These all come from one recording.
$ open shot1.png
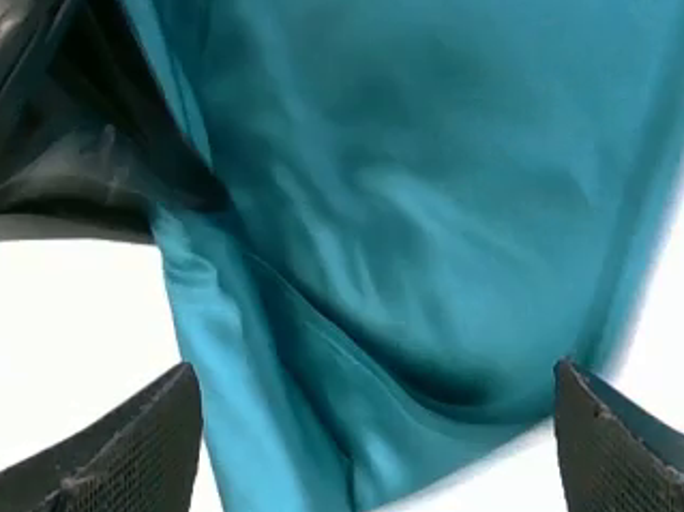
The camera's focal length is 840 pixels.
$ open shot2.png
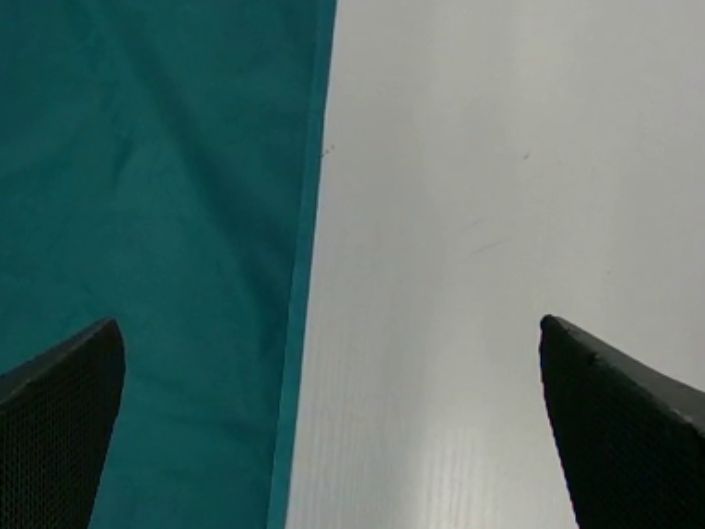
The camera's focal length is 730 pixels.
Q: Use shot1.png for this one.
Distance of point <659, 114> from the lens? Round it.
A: Roughly 22 cm from the viewpoint.
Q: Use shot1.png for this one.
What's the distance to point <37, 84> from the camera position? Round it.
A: It's 16 cm away.
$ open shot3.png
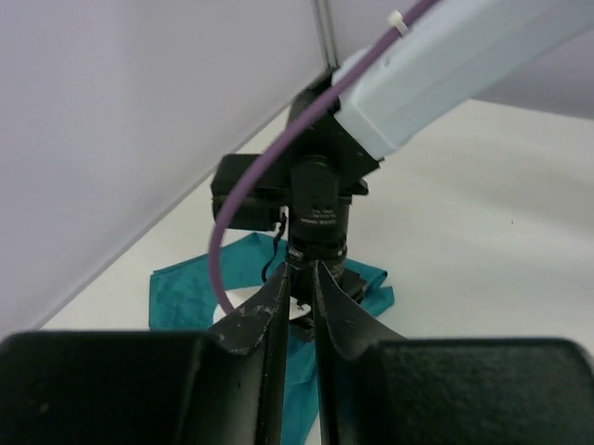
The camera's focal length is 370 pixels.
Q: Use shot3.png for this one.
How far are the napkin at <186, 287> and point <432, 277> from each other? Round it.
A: That's roughly 35 cm.
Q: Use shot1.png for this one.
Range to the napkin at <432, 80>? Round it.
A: Approximately 25 cm.
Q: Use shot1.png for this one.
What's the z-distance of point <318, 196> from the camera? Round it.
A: It's about 27 cm away.
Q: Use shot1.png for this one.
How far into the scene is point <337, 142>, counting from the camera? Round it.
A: 26 cm or so.
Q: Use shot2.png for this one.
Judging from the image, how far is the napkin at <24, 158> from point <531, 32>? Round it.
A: About 28 cm, straight-line.
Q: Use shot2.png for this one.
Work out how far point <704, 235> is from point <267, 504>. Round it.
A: Close to 26 cm.
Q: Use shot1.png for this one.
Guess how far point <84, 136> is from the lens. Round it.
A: 19 cm or so.
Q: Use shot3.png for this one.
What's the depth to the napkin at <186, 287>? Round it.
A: 54 cm.
